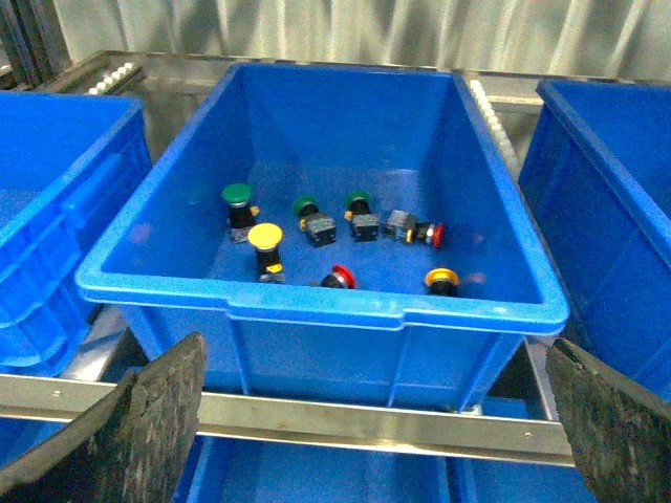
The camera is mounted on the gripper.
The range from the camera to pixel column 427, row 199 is 67 centimeters.
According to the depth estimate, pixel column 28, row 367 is 39 centimeters from the camera.
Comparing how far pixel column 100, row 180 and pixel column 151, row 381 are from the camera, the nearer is pixel column 151, row 381.
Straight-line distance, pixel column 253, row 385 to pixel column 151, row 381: 33 centimeters.
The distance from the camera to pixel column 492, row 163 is 44 centimeters.
